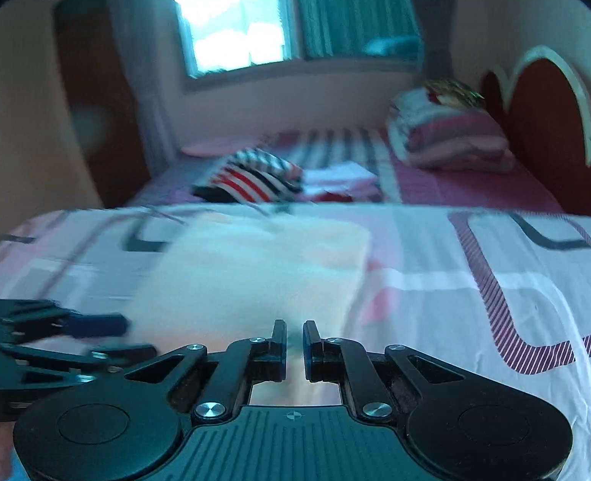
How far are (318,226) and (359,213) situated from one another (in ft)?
0.222

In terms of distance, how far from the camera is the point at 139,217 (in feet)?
1.352

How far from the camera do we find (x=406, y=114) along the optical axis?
1.195 meters

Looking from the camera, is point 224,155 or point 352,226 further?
point 224,155

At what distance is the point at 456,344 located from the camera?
0.582 ft

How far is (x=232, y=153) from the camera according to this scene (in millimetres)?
1496

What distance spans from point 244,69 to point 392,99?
3.042ft

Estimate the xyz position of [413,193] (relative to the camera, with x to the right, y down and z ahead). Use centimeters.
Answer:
(40.4, -16.4, 90.7)

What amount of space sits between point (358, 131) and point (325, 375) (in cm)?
167.0

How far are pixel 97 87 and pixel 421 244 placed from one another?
2.467 meters

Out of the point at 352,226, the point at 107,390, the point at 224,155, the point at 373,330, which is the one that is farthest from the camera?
the point at 224,155

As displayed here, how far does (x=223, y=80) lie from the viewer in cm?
160.4

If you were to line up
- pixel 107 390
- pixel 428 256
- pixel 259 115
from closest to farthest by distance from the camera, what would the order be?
pixel 107 390, pixel 428 256, pixel 259 115

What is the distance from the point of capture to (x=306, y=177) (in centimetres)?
99.2

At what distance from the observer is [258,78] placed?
1.571m

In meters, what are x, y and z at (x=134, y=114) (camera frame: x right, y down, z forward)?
(-1.179, -0.954, 1.715)

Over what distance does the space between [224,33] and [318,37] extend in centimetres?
65.7

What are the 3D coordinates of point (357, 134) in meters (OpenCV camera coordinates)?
(0.352, -0.607, 1.524)

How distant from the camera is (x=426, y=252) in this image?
0.870 feet

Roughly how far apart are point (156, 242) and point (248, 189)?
486 mm

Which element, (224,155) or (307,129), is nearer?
(224,155)

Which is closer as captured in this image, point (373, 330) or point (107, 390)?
point (107, 390)

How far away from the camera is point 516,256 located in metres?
0.240
